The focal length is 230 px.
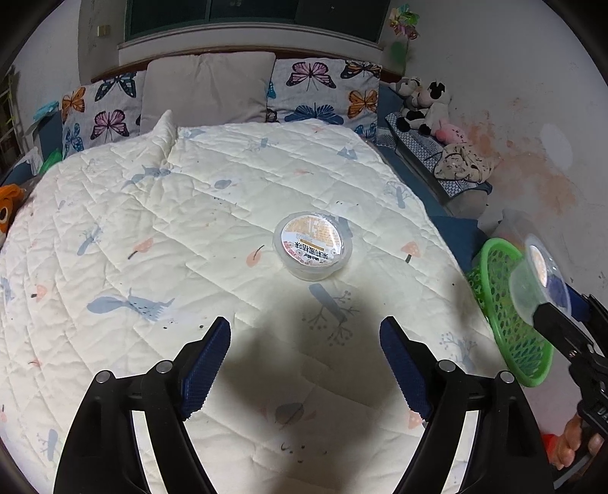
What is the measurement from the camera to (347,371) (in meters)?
0.172

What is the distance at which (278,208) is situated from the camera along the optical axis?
0.881ft

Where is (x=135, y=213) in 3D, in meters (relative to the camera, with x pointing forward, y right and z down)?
(0.225, -0.201, -0.054)

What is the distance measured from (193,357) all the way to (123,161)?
398mm

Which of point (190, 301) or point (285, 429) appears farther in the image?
point (190, 301)

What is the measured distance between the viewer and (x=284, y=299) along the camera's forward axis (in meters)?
0.202

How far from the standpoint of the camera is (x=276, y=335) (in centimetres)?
18.2

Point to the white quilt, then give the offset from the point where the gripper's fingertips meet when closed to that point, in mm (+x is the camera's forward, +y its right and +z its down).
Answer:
(171, 247), offset (82, -134, -46)

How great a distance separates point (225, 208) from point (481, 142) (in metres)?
1.209

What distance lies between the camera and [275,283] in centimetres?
20.9

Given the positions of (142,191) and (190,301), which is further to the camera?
(142,191)

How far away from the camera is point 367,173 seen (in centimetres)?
35.4

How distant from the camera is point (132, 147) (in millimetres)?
317

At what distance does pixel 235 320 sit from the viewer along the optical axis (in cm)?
18.3

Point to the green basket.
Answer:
[509,315]

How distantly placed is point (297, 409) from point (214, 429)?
6.5cm

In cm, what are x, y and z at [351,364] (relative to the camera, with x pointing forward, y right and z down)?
(17.6, 4.0, 8.7)

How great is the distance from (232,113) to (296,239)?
0.894m

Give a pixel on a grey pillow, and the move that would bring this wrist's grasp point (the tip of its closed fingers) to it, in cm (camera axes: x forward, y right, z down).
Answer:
[207,89], offset (59.2, -39.4, -73.2)

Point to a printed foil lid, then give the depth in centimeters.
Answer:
[312,245], 20.6 centimeters

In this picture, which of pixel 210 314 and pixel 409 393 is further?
pixel 210 314
